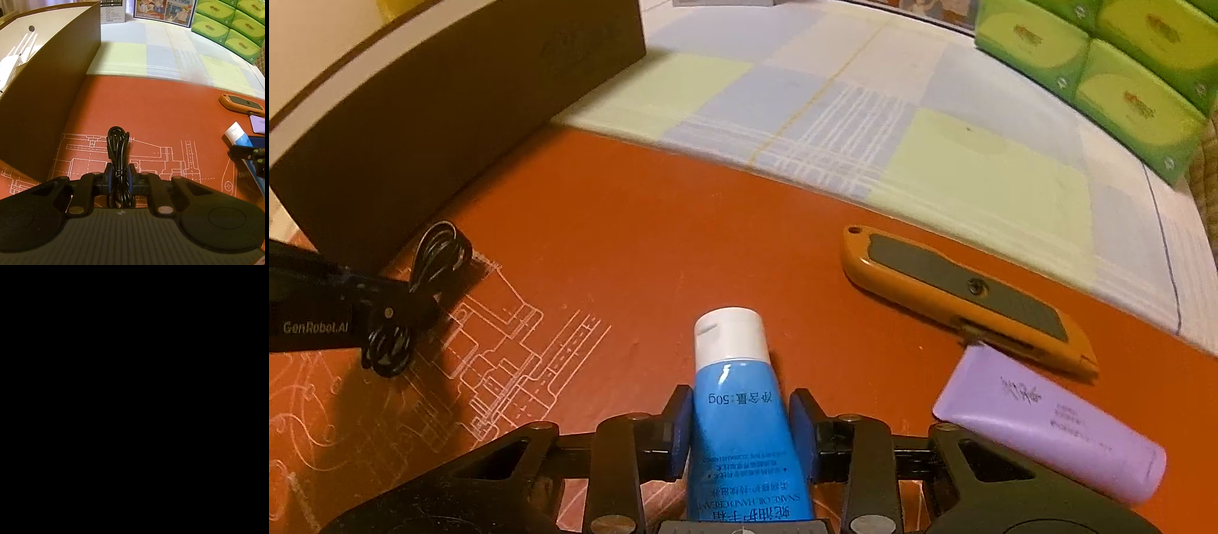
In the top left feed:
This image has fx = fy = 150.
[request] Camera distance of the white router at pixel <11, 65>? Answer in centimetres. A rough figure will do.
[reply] 21 cm.
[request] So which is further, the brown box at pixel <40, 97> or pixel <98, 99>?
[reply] Pixel <98, 99>.
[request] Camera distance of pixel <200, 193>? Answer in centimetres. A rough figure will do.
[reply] 8 cm.
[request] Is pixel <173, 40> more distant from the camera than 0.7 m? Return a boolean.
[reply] False
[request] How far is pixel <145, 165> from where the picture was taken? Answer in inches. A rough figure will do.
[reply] 7 in.
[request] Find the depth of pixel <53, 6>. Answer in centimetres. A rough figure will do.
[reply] 23 cm.
